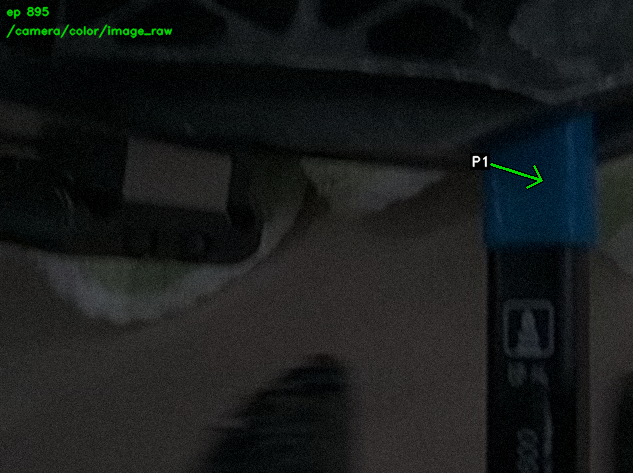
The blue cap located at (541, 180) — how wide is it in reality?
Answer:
10 millimetres.
